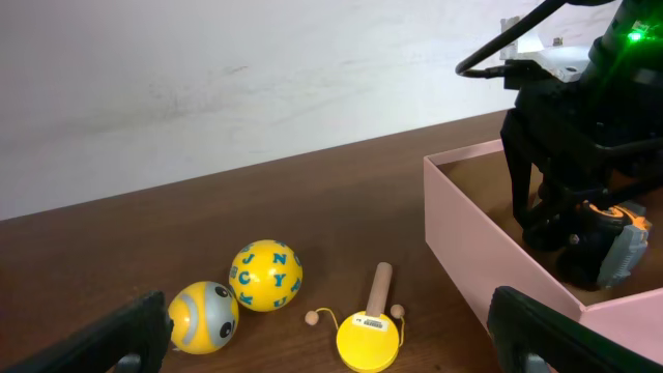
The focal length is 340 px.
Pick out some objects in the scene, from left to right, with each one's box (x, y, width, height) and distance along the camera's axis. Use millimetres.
yellow minion ball: [168, 282, 70, 72]; 256 mm
yellow minion ball: [229, 239, 73, 73]; 280 mm
yellow rattle drum: [305, 262, 99, 110]; 262 mm
pink box: [424, 140, 239, 224]; 254 mm

